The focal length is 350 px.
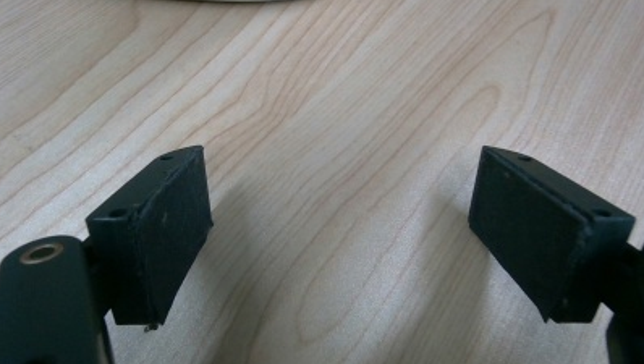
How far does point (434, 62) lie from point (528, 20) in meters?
0.046

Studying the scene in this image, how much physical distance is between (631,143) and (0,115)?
21.0 centimetres

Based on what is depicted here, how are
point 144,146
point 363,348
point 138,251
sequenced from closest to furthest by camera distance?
point 138,251 → point 363,348 → point 144,146

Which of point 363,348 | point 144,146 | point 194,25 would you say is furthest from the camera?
point 194,25

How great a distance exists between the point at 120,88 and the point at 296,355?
0.344 ft

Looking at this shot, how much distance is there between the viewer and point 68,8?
135mm

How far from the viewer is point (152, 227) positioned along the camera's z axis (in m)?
0.066

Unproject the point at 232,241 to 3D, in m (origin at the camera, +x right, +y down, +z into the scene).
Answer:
(-0.026, 0.017, 0.100)

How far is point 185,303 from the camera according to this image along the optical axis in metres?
0.093

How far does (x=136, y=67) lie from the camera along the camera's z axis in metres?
0.124

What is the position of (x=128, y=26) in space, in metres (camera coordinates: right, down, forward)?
(-0.074, -0.060, 0.132)

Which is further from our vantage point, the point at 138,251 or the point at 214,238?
the point at 214,238

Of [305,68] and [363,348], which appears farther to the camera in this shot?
[305,68]

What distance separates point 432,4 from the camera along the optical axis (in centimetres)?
14.1

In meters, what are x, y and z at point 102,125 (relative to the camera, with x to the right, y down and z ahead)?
(-0.073, -0.019, 0.115)

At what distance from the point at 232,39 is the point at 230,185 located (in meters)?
0.059

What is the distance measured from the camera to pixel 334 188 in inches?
4.24

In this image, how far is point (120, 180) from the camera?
0.352ft

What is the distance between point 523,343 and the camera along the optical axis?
0.297 feet

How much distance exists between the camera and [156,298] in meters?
0.067

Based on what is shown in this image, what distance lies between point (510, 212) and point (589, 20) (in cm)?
11.5

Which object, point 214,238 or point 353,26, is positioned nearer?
point 214,238
